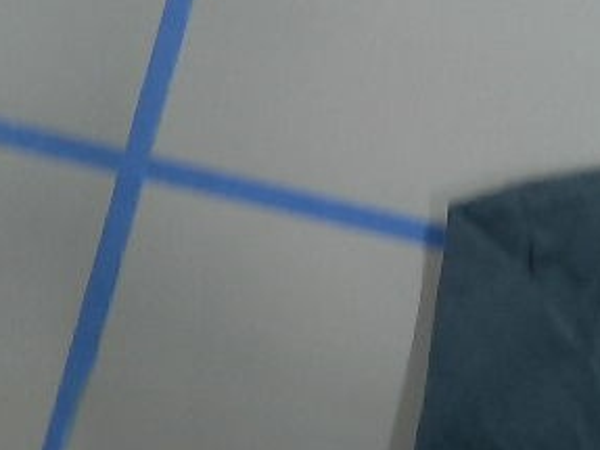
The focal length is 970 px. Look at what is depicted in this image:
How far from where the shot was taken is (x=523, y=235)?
37.5 centimetres

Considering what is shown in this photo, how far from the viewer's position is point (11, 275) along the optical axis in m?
0.370

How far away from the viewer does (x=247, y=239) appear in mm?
376

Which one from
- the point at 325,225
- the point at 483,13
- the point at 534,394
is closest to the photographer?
the point at 534,394

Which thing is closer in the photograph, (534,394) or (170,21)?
(534,394)

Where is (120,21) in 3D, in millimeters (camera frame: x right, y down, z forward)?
(-68, -78, 398)

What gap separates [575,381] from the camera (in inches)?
13.95

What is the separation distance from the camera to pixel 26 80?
1.281 ft

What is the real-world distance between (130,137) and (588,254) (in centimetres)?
18.2

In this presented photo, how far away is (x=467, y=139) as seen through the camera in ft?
1.275

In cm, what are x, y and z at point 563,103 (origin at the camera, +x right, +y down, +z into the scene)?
(10.8, -5.0, 39.3)

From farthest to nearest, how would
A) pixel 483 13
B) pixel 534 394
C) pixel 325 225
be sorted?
pixel 483 13 > pixel 325 225 > pixel 534 394

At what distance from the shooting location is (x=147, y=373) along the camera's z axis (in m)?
0.361

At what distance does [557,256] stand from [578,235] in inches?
0.49

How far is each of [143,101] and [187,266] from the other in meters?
0.067

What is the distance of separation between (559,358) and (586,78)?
12.0 centimetres

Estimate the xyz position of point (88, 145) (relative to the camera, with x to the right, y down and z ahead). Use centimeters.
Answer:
(-7.9, -2.9, 38.4)

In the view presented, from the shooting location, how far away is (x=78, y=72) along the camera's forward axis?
1.285 feet

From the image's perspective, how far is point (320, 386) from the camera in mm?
361

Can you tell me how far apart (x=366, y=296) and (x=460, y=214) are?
0.049m

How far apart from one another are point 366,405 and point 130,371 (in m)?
0.087

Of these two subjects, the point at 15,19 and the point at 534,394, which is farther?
the point at 15,19

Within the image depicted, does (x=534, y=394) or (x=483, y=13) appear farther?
(x=483, y=13)
